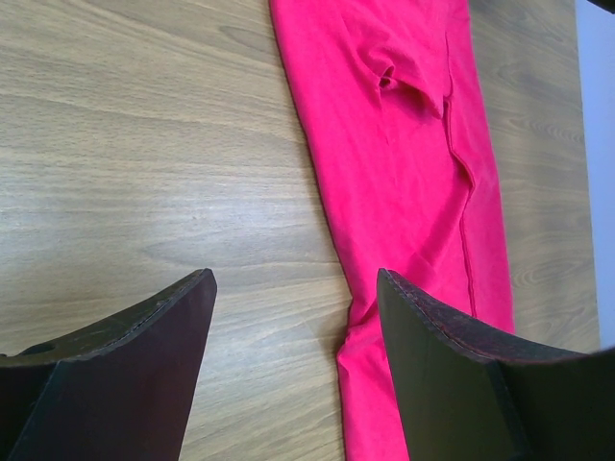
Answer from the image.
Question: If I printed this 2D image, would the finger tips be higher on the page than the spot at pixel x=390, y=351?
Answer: Yes.

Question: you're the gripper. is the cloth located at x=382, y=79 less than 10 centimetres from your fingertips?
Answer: No.

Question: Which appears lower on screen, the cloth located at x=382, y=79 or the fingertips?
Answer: The fingertips.

